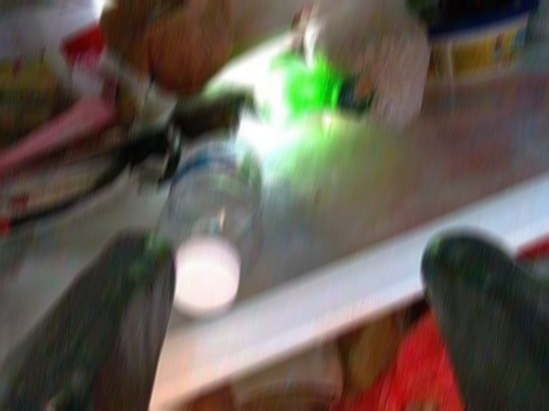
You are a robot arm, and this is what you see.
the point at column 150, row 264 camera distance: 9 cm
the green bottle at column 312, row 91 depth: 41 cm
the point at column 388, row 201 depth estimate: 28 cm
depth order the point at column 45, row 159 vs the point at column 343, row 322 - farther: The point at column 45, row 159
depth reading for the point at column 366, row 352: 33 cm
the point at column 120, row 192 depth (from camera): 37 cm
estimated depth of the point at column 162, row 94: 37 cm
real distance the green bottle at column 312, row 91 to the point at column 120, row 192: 18 cm
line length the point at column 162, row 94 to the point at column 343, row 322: 25 cm
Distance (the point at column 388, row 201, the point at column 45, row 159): 25 cm
